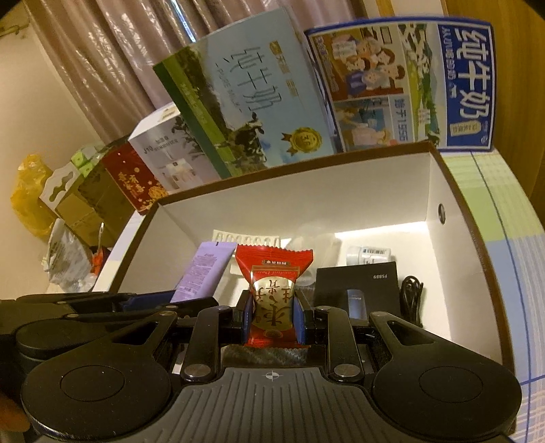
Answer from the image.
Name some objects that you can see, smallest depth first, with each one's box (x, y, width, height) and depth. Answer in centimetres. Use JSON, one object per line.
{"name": "purple tube", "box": [171, 241, 66, 62], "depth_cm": 19.4}
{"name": "black box", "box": [313, 262, 88, 57], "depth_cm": 21.4}
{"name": "black coiled cable", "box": [400, 276, 24, 51], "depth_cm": 21.8}
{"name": "white open box", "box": [112, 143, 401, 224], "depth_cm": 25.6}
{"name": "white bottle", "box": [346, 245, 45, 20], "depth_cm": 25.9}
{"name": "white blister pack", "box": [212, 229, 69, 47], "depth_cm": 30.3}
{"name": "white product box", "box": [128, 103, 92, 90], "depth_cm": 38.3}
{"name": "red box", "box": [101, 136, 67, 78], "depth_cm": 47.7}

